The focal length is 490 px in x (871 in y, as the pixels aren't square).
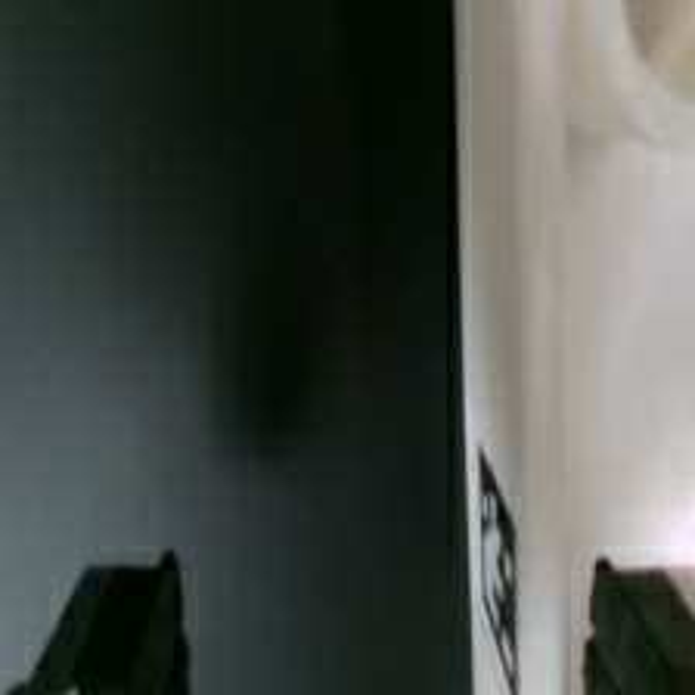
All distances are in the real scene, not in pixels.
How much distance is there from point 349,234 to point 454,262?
0.071ft

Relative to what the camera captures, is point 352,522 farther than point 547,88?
Yes

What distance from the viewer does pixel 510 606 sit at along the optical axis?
0.274ft

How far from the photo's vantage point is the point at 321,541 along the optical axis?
107mm

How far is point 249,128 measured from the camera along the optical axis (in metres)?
0.095

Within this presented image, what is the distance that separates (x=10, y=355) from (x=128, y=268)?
0.089ft

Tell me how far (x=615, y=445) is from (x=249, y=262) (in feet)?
0.259

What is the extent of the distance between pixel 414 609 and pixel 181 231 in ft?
0.221

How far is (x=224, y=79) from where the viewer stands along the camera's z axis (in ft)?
0.305

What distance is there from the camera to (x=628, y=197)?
0.096 m

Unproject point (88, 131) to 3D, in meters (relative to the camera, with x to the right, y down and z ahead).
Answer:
(-0.051, -0.023, 0.094)

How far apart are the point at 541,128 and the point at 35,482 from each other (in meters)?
0.105

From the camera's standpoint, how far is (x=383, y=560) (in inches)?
4.24

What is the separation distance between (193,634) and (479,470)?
66mm

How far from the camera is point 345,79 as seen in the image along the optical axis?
9.3 cm

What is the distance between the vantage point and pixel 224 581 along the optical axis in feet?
0.354

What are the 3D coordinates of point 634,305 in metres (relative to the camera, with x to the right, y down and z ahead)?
(0.057, -0.004, 0.099)

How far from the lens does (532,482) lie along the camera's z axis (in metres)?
0.076

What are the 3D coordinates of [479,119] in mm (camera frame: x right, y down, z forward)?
(23, -23, 88)

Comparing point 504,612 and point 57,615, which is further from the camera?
point 57,615
